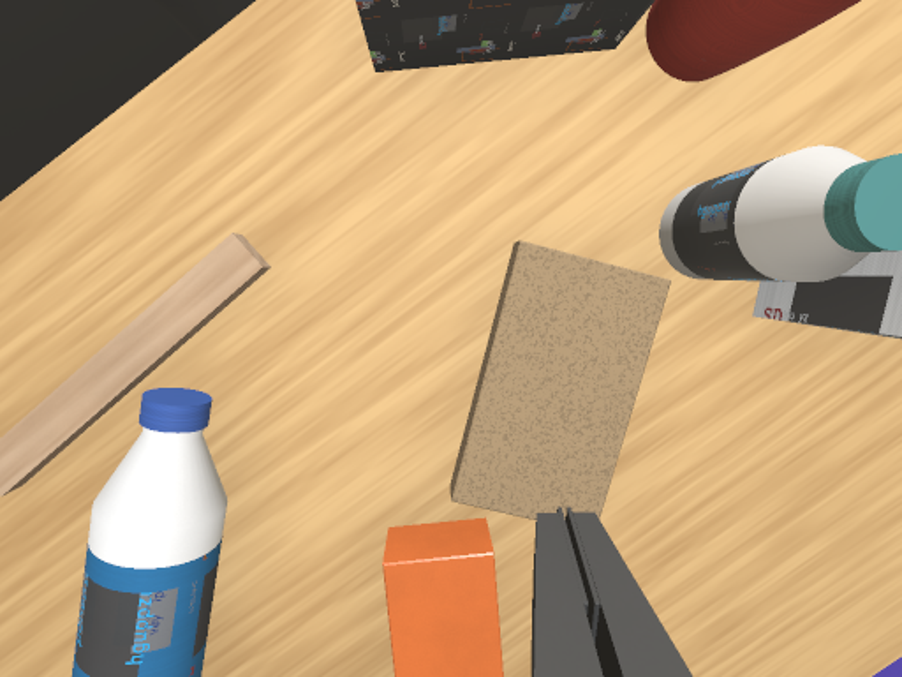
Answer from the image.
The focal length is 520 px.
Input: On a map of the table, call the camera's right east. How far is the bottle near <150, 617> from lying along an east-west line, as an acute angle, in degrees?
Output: 79°
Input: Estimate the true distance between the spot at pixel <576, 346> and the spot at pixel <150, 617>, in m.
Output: 0.236 m
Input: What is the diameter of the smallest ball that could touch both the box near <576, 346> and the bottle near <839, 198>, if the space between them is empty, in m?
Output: 0.011 m
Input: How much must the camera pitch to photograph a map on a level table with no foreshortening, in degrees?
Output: 8°
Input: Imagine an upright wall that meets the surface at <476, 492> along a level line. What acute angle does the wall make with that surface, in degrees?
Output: 90°
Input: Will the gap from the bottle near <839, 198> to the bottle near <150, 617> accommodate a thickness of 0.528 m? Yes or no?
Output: No
